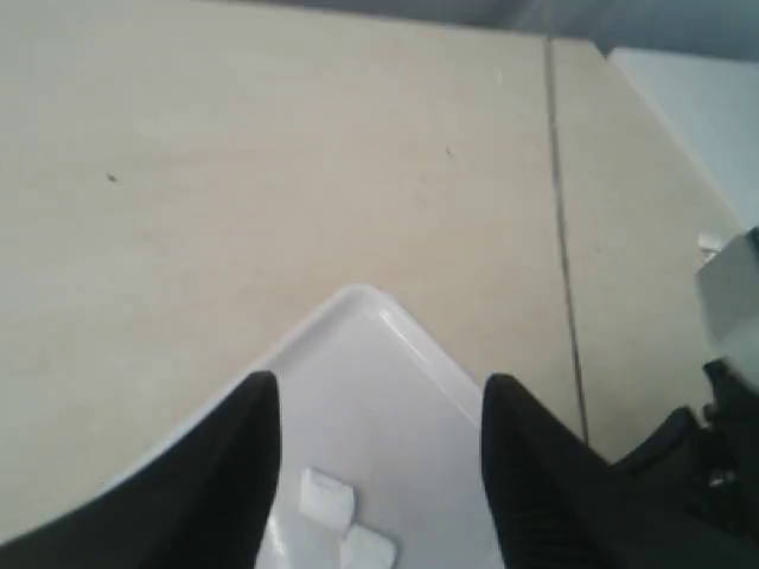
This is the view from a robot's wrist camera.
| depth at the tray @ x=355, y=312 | 41.8 cm |
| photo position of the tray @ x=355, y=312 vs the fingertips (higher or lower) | higher |
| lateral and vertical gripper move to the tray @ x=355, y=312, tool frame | 1.9 cm left, 11.2 cm down |
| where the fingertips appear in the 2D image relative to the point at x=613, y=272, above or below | below |
